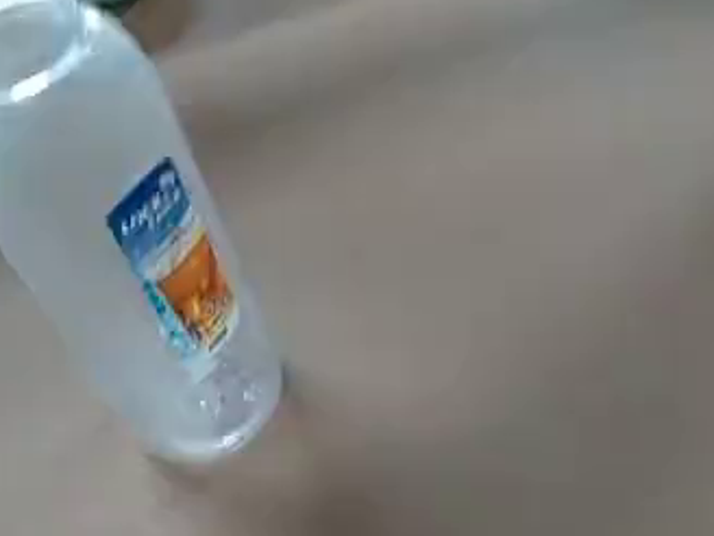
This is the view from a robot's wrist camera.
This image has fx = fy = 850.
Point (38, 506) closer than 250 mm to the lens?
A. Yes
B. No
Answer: B
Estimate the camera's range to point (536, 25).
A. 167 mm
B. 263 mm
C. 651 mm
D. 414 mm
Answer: C
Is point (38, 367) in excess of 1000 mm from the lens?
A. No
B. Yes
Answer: A
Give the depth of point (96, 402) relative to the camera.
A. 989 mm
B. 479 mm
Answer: B
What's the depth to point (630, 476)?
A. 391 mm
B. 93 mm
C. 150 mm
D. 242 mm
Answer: A
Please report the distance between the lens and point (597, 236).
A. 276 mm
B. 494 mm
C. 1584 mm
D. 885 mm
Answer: B
